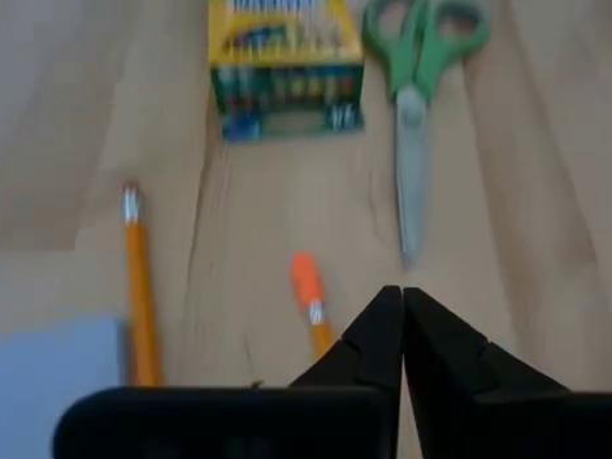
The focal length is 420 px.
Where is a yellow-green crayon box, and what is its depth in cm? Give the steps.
Position in the image: (283, 43)
Edge pixels: (211, 70), (363, 70)
Span in pixels = 363 − 211 = 152 px
Real span ≈ 7.0 cm
Depth = focal length × real span ÷ span in pixels = 420 × 7.0 ÷ 152 = 19.3 cm
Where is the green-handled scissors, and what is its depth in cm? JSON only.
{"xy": [413, 72], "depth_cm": 23.2}
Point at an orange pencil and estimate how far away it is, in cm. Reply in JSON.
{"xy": [142, 307], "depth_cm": 15.9}
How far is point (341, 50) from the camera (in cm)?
20.1
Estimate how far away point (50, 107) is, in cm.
20.1
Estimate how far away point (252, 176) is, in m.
0.197
